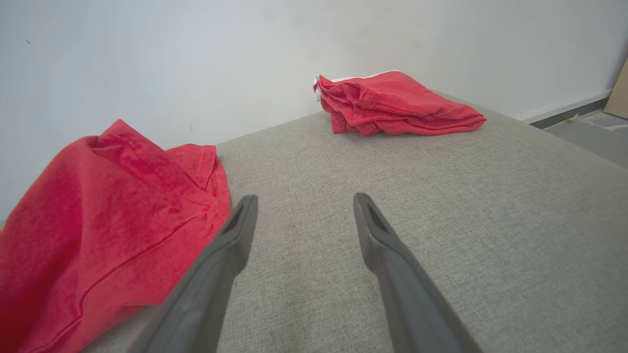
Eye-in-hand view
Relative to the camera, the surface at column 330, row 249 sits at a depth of 17.6 centimeters.
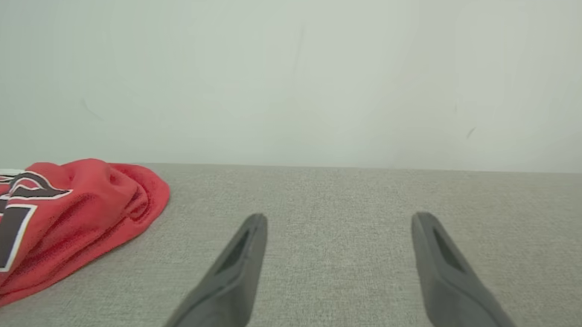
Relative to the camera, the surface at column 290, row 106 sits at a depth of 55.7 centimeters.
